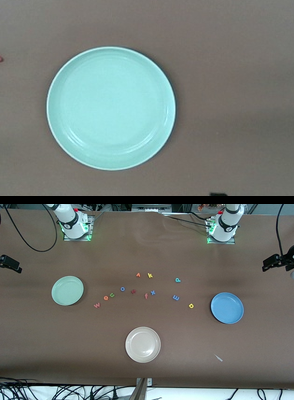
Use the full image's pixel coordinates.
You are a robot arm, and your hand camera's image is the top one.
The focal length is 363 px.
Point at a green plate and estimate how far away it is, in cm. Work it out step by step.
Location: (111, 109)
Opposite edges: (47, 108), (175, 108)
Size in pixels = 175 - 47 = 128 px
Real size ~ 19.8 cm
Distance = focal length * real size / size in pixels = 363 * 19.8 / 128 = 56.2 cm
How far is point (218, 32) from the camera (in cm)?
54.9
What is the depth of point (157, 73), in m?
0.546
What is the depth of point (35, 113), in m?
0.585
